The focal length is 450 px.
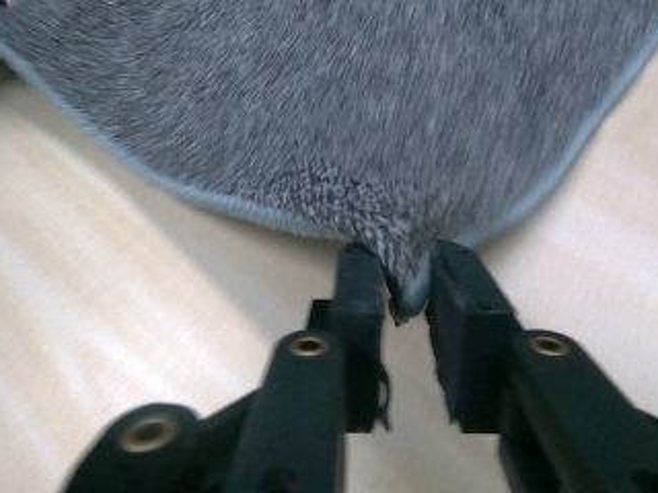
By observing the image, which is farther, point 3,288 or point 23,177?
point 23,177

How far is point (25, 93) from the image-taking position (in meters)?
0.228

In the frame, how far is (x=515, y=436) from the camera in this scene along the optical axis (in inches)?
2.65

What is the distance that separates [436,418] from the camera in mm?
124

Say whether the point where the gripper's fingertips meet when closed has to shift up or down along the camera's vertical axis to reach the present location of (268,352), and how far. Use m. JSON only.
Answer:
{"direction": "down", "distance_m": 0.027}

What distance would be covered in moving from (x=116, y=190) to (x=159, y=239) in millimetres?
34

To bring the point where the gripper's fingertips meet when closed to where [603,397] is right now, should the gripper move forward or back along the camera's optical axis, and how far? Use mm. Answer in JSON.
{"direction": "back", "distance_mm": 57}

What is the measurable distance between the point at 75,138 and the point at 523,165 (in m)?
0.189

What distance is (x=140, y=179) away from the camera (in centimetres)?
18.8

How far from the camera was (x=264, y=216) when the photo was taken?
15.7 centimetres

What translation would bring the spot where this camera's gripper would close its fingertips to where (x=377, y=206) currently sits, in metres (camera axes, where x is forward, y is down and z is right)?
(0.024, -0.019, -0.003)

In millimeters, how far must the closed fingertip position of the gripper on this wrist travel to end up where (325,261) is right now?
45

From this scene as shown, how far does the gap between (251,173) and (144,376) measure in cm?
7.9

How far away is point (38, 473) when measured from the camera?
5.47 inches

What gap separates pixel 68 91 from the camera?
21.2cm

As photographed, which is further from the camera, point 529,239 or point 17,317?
point 17,317

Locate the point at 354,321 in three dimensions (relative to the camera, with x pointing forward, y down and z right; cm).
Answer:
(7.5, 1.3, 0.4)

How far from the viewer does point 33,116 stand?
21.8 centimetres

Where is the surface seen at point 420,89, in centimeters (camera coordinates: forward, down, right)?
(17.9, -6.4, 3.7)

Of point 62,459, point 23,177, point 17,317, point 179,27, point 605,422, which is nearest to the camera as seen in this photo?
point 605,422

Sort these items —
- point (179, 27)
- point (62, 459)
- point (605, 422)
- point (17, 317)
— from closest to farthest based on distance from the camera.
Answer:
point (605, 422) < point (62, 459) < point (17, 317) < point (179, 27)

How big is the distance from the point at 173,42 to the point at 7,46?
0.245 ft

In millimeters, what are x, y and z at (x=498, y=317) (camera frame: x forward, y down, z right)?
(71, 12, 28)

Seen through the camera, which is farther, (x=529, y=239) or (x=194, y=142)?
(x=194, y=142)

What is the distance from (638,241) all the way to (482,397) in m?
0.101

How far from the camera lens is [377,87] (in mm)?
182
